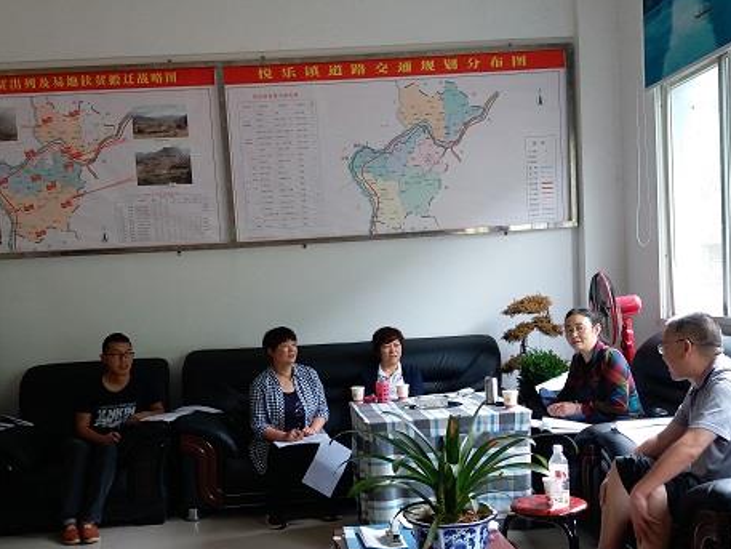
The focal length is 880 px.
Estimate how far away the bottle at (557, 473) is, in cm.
331.1
